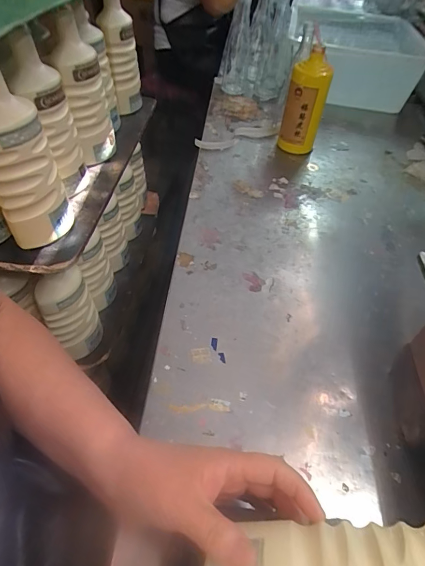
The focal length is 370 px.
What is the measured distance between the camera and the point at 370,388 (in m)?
0.44

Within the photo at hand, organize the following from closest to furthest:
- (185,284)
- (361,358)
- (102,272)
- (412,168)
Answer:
(361,358), (185,284), (102,272), (412,168)

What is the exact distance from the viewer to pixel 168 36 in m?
1.25

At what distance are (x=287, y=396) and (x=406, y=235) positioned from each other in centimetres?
40.8

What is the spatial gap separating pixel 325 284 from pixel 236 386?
0.23 m

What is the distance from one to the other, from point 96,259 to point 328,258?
425 mm

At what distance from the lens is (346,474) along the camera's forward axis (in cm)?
37.2

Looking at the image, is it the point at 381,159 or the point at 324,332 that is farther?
the point at 381,159

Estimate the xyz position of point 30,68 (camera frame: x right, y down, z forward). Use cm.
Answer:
(-22.8, -27.0, 47.4)

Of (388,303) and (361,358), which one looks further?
(388,303)

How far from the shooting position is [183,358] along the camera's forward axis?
445 mm

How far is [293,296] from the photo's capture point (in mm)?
537

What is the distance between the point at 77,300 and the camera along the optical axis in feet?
2.03

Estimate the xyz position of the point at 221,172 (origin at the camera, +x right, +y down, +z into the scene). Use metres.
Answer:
(0.017, -0.217, 0.734)

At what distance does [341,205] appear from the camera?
0.71 m

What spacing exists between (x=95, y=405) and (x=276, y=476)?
0.504ft

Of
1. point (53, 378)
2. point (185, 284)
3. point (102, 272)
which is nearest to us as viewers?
point (53, 378)

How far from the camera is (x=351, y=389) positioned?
1.434 ft

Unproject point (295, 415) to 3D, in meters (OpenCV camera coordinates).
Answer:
(0.093, 0.149, 0.411)

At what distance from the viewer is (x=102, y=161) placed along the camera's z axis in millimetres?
675

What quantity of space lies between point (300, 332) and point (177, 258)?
0.689 feet

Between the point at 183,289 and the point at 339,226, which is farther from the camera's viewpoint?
the point at 339,226

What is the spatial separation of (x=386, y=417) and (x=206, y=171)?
522 mm
